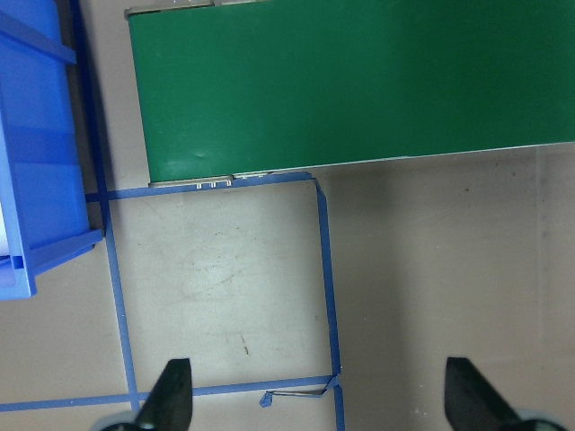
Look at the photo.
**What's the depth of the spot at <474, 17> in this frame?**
It's roughly 37.4 cm from the lens.

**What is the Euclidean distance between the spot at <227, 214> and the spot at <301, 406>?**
Straight line: 24.2 cm.

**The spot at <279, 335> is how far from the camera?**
Roughly 47.9 cm from the viewpoint.

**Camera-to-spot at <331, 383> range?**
48.6 cm from the camera.

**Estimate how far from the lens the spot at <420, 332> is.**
Close to 47.9 cm.

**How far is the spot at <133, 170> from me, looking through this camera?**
45.6 cm or so.

